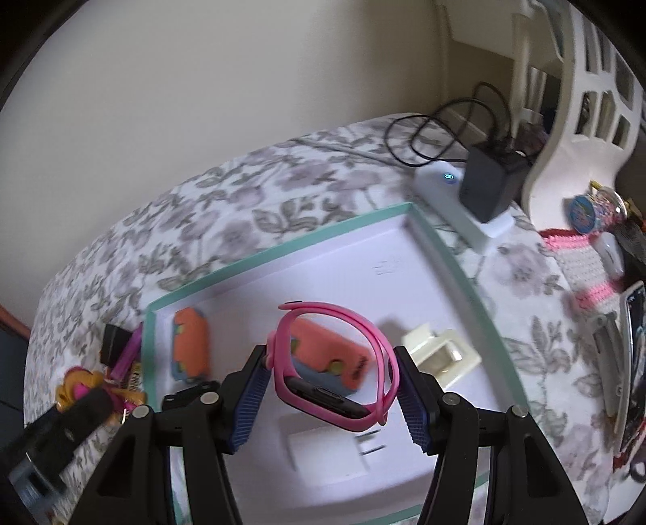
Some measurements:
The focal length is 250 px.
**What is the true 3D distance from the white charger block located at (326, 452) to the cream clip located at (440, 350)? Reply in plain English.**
~0.100 m

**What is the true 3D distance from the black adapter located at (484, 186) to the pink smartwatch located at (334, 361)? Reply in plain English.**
~0.182 m

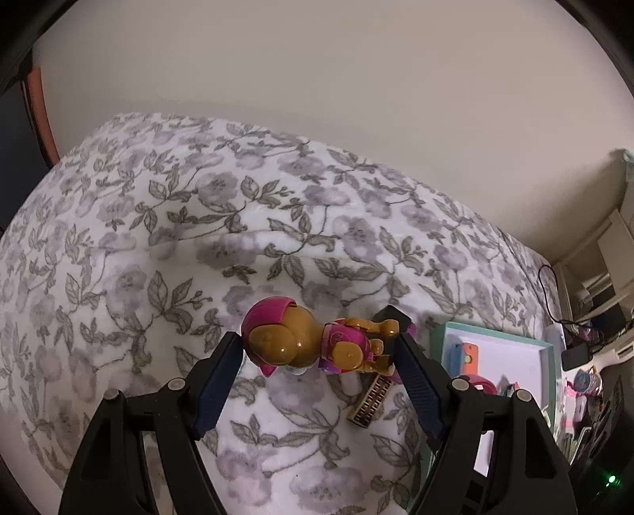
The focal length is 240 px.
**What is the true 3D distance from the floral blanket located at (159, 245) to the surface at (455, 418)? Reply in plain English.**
~0.301 m

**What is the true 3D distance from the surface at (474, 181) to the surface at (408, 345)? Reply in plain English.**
~0.472 m

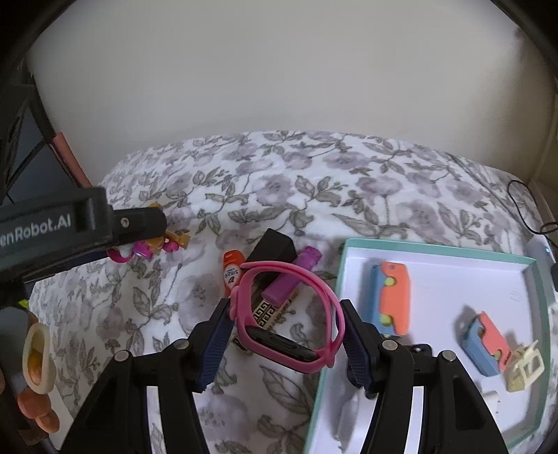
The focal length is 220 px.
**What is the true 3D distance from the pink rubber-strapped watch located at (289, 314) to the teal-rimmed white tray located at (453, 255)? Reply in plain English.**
~0.188 m

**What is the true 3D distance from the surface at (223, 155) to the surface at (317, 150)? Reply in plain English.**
~0.195 m

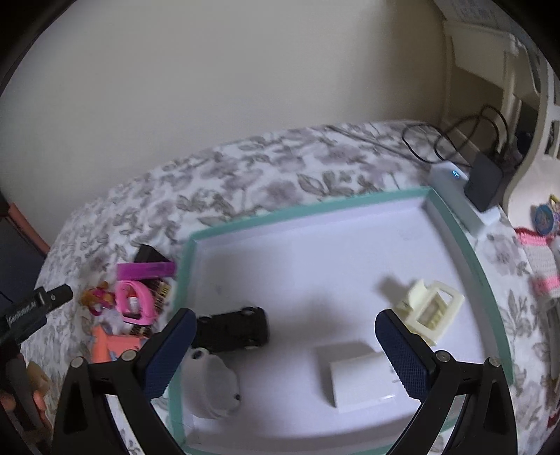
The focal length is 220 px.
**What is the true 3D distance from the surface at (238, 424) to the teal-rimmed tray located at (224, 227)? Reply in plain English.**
~0.200 m

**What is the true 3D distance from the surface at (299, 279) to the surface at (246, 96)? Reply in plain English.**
~0.402 m

